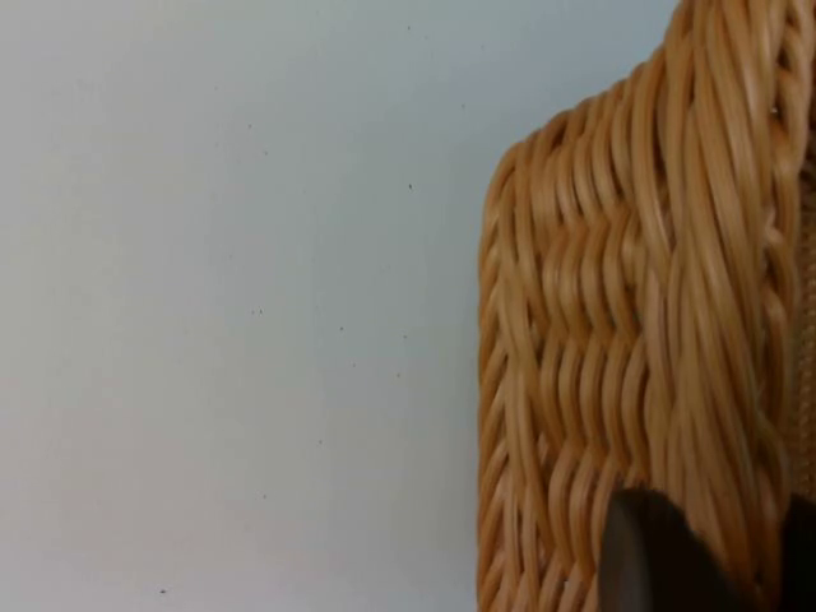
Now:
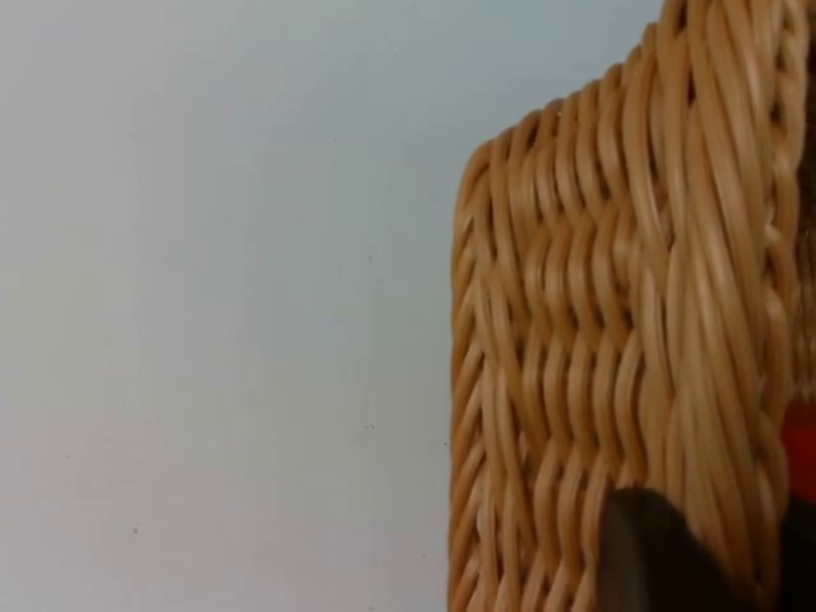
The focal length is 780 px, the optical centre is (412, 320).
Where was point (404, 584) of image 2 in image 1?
[297, 464]
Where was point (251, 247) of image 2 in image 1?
[102, 104]
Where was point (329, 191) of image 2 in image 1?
[193, 42]
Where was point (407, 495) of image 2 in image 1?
[297, 374]
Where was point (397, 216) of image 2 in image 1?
[274, 72]
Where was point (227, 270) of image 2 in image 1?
[75, 130]
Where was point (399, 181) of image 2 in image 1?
[276, 33]
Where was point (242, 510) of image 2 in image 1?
[110, 394]
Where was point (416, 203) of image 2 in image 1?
[296, 58]
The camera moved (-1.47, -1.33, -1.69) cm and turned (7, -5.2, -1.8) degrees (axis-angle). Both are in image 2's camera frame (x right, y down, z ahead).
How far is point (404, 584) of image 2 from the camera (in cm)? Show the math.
Match in image 1: (297, 464)
Lens distortion: small
Corrected for the turn = (297, 464) rotated by (-7, 5.2, 1.8) degrees = (360, 561)
Parallax in x = 360 − 404 = -44 px
Pixels from centre = 360 − 412 = -52 px
Depth = (focal length × move right − pixels from centre × move ahead) ÷ parallax = (780 × (-1.47) − (-52) × (-1.69)) ÷ (-44) = (-1146.6 − 87.88) ÷ (-44) = -1234.48 ÷ (-44) = 28.1 cm
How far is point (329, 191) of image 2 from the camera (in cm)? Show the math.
Match in image 1: (193, 42)
Lens distortion: small
Corrected for the turn = (193, 42) rotated by (-7, 5.2, 1.8) degrees = (281, 145)
Parallax in x = 281 − 329 = -48 px
Pixels from centre = 281 − 412 = -131 px
Depth = (focal length × move right − pixels from centre × move ahead) ÷ parallax = (780 × (-1.47) − (-131) × (-1.69)) ÷ (-48) = (-1146.6 − 221.39) ÷ (-48) = -1367.99 ÷ (-48) = 28.5 cm
